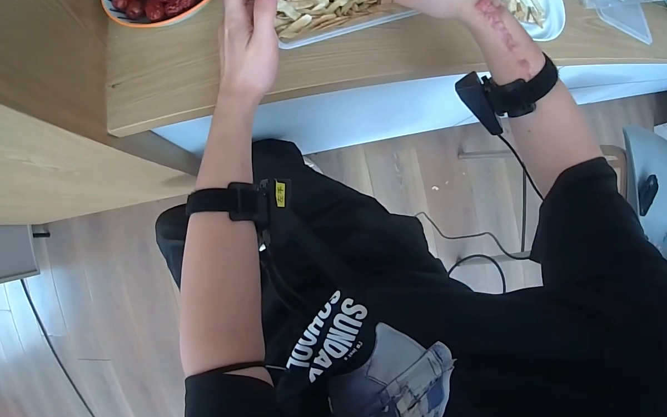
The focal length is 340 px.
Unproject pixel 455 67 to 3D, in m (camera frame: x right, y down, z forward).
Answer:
(0.157, -0.175, 0.389)

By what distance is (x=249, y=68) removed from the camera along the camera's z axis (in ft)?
0.966

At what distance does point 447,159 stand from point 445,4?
1.067 metres

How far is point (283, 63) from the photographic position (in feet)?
1.158

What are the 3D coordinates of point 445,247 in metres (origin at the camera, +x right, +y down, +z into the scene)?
(0.424, 0.154, 1.258)

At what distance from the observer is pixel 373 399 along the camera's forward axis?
1.002 feet

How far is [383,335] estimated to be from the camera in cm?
34.8

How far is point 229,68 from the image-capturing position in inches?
11.93

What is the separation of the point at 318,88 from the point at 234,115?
4.79 inches

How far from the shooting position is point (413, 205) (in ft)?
4.114

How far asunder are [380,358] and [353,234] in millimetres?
191

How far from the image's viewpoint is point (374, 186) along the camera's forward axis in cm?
123.8

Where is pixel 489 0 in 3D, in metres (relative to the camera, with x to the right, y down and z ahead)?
(0.139, -0.176, 0.235)

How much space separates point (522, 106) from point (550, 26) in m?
0.246

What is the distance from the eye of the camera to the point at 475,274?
1.192m

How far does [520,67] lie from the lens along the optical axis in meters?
0.261
